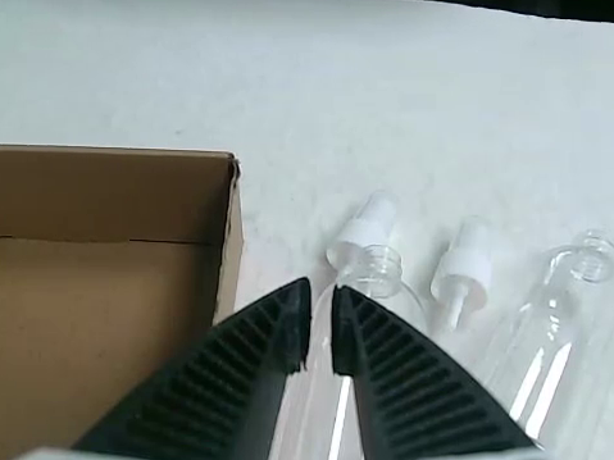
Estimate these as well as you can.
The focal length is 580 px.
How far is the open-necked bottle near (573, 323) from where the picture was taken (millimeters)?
262
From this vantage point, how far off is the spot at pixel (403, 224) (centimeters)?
30.5
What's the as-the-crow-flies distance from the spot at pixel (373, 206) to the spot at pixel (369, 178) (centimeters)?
3.3
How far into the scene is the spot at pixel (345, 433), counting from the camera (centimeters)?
22.9
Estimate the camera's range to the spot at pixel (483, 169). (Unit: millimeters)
335
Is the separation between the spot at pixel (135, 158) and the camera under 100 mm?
no
